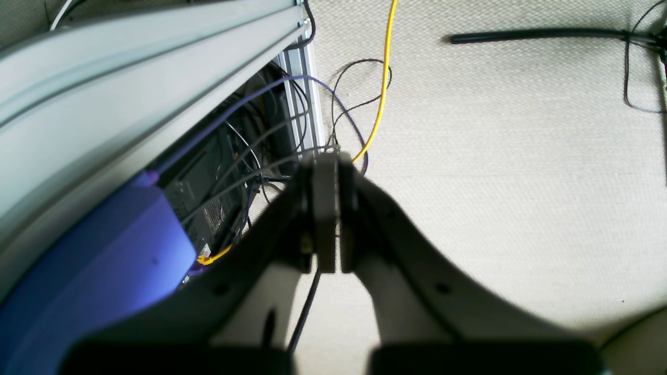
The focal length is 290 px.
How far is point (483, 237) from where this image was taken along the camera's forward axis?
1.971ft

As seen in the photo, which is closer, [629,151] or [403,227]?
[403,227]

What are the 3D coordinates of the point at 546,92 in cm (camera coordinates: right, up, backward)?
(32.8, 14.7, -43.7)

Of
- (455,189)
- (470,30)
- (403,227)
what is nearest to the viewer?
(403,227)

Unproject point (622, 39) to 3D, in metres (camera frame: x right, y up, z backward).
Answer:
(0.402, 0.207, -0.389)

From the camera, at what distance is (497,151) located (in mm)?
494

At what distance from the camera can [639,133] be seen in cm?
45.8

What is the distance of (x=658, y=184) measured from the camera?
503mm

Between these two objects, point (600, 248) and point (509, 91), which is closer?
point (509, 91)

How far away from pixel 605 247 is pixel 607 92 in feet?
1.151

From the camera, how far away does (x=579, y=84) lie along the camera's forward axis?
42.6 cm

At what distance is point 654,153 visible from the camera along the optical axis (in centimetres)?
47.3

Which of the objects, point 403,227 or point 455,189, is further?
point 455,189

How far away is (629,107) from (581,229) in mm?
251

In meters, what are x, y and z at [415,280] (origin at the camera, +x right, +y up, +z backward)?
(0.017, -0.020, -0.060)

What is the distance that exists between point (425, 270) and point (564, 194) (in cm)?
62.1

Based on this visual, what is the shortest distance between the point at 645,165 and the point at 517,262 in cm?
28.4

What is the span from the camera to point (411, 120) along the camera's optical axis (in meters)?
0.476

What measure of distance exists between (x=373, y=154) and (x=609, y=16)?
0.376 metres

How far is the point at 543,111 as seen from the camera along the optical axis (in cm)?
45.2

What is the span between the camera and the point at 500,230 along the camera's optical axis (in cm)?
58.8

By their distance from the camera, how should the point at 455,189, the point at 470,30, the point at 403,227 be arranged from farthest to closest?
the point at 455,189 → the point at 470,30 → the point at 403,227

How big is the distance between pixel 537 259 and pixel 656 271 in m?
0.272
